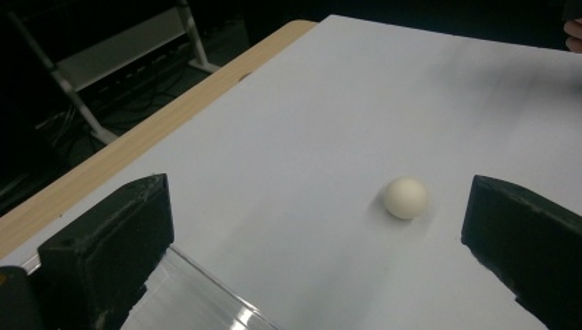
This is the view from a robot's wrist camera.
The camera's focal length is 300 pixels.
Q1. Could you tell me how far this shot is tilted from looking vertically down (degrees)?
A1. 42 degrees

